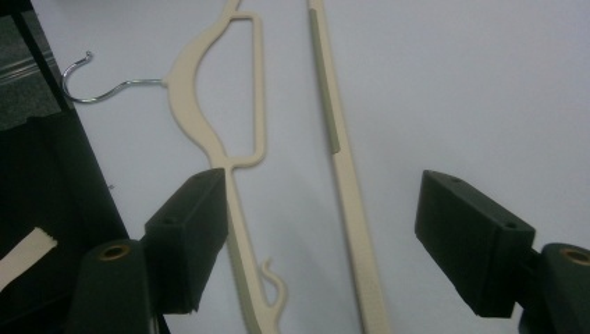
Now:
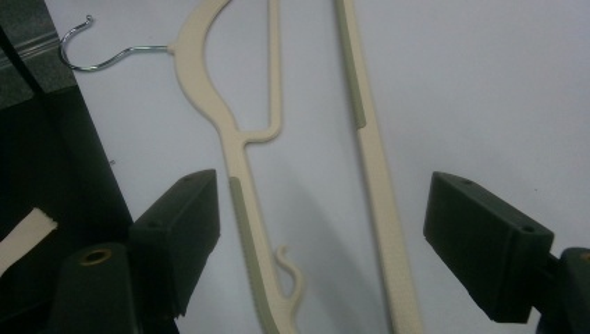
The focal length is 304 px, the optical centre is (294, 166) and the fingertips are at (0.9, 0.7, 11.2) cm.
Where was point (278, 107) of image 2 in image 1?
[262, 135]
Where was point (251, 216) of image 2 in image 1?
[238, 234]
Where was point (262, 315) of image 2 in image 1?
[249, 322]
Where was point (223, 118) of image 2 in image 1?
[212, 146]
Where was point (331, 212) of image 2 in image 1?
[309, 229]
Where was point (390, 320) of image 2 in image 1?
[362, 323]
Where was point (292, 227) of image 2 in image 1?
[275, 243]
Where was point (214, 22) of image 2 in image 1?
[204, 58]
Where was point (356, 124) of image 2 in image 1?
[332, 149]
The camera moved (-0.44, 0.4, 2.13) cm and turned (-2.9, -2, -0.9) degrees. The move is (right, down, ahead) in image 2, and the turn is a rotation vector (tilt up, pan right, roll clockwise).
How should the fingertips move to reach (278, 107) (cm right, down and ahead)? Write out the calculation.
In image 1: (262, 135)
Lens distortion: small
With the camera's turn undone = (262, 135) rotated by (2.9, 2, 0.9) degrees = (273, 119)
Parallax in y = 119 - 107 = 12 px
Pixels from centre = 119 - 166 = -47 px
Depth = (focal length · move down - pixels from centre · move ahead) / parallax = (304 · 0.4 - (-47) · 2.13) / 12 = (121.6 - (-100.11)) / 12 = 221.71 / 12 = 18.5 cm
Right of the camera = (x - centre x) · depth / focal length = (278 - 294) · 18.5 / 304 = -1.0 cm
Down from the camera = (y - centre y) · depth / focal length = (107 - 166) · 18.5 / 304 = -3.6 cm
Offset = (right, down, depth) - fingertips = (-1.0, -3.6, 18.5) - (0.9, 0.7, 11.2) = (-1.9, -4.3, 7.3) cm
Between the fingers? no
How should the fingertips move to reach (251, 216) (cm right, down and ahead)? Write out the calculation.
In image 1: (238, 234)
Lens distortion: small
With the camera's turn undone = (238, 234) rotated by (2.9, 2, 0.9) degrees = (248, 217)
Parallax in x = 248 - 251 = -3 px, too small to triangulate
Depth ≈ 15.5 cm
Right of the camera = (x - centre x) · depth / focal length = (251 - 294) · 15.5 / 304 = -2.2 cm
Down from the camera = (y - centre y) · depth / focal length = (216 - 166) · 15.5 / 304 = 2.5 cm
Offset = (right, down, depth) - fingertips = (-2.2, 2.5, 15.5) - (0.9, 0.7, 11.2) = (-3.1, 1.8, 4.3) cm
Between the fingers? no
